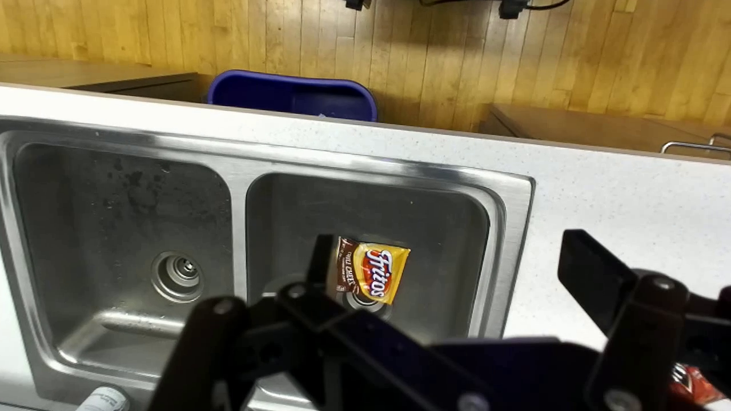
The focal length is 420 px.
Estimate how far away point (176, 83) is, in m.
1.284
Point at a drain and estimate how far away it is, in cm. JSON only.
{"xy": [176, 270], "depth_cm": 85.9}
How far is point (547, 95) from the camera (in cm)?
133.4
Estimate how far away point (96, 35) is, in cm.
143.4
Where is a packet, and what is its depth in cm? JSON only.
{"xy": [369, 261], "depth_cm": 76.9}
